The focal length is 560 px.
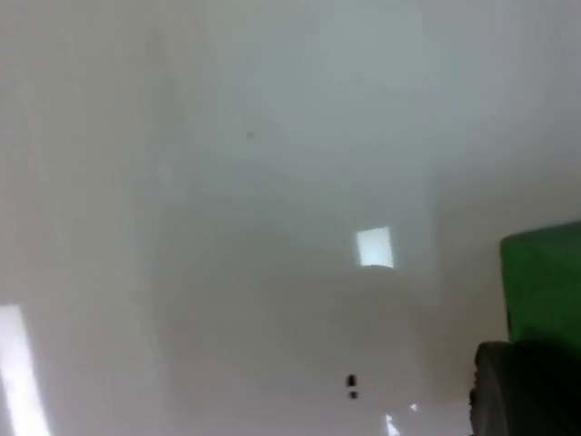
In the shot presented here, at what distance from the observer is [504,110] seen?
0.13 meters

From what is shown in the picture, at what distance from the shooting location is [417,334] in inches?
5.16

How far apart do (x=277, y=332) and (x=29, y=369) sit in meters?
0.05

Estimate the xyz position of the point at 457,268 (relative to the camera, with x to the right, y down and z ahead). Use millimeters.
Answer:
(39, 12, 132)

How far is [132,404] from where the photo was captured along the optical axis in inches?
4.66

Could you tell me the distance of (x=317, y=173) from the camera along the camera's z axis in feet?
0.41

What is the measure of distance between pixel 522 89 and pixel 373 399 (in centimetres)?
8.1

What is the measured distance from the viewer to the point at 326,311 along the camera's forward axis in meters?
0.13

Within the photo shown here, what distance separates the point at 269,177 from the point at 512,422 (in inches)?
2.62

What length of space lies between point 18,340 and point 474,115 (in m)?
0.11

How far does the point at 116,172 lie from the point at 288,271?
4.2cm

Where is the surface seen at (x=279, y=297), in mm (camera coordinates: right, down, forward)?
(-3, 18, 124)

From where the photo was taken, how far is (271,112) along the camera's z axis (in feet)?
0.40

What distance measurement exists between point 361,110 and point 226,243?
0.139 feet

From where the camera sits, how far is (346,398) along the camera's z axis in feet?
0.42

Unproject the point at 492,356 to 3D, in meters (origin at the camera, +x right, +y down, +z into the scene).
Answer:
(0.039, 0.027, 0.108)

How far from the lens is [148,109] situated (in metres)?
0.12

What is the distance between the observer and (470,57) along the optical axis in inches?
5.15
